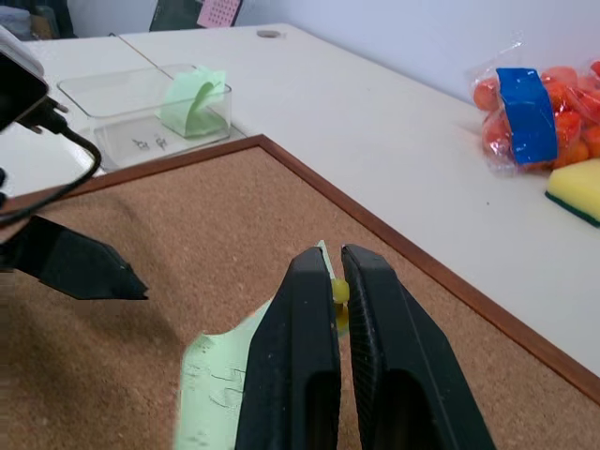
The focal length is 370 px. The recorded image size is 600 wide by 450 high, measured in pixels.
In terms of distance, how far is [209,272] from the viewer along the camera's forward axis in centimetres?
24.7

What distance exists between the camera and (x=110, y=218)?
0.905ft

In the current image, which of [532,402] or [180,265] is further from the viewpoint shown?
[180,265]

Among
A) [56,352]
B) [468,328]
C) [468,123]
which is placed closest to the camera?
[56,352]

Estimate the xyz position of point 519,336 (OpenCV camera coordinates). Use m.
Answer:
(0.144, 0.072, 0.235)

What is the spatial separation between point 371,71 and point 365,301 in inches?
26.73

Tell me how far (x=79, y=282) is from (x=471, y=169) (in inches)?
15.82

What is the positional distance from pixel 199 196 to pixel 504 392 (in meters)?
0.251

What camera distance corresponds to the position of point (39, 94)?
171mm

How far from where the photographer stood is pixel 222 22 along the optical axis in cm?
94.3

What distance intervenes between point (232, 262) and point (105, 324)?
0.085 meters

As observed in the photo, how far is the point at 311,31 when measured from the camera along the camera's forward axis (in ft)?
2.929

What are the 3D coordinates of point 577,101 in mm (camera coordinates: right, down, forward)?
(354, -153, 460)

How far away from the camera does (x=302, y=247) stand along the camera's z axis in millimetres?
276

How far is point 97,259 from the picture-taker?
18.9 centimetres

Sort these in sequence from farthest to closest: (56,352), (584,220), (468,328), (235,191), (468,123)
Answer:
(468,123) > (584,220) > (235,191) > (468,328) > (56,352)

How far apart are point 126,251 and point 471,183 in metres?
0.346

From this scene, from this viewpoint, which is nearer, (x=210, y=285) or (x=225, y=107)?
(x=210, y=285)

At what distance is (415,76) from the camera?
0.742 metres

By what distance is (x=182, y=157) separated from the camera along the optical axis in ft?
1.155

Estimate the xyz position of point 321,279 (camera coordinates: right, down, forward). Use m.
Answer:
(0.006, 0.012, 0.078)

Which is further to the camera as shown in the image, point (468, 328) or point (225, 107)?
point (225, 107)

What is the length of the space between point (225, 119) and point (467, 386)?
0.394m
